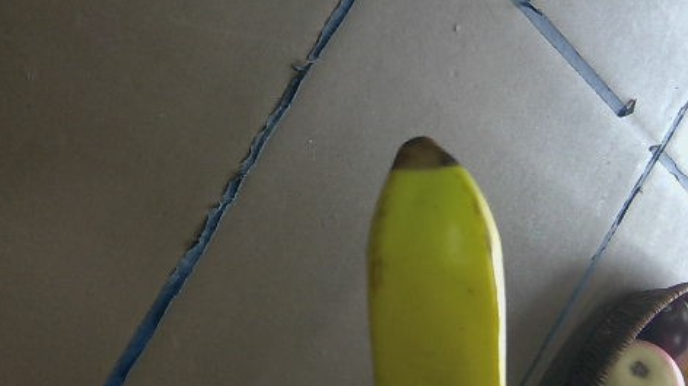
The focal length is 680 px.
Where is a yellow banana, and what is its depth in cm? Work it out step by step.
Position in the image: (435, 245)
Edges: (369, 296), (503, 294)
Apparent size = sqrt((503 - 369)^2 + (296 - 294)^2) = 134 px
Real size ≈ 4.5 cm
Distance = focal length * real size / apparent size = 680 * 4.5 / 134 = 22.8 cm
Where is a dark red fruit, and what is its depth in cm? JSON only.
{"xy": [675, 329], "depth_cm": 63.6}
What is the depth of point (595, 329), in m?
0.650
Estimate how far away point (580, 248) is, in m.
0.580
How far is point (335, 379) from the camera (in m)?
0.441
